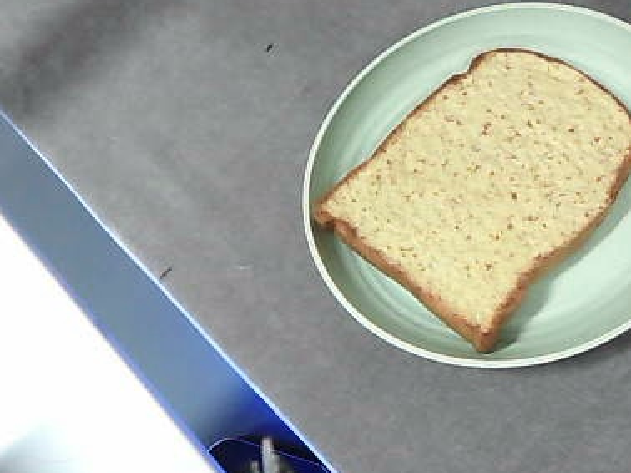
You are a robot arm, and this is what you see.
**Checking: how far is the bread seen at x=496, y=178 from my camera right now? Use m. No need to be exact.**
0.38 meters

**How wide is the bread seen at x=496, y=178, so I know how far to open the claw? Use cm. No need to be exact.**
14 centimeters

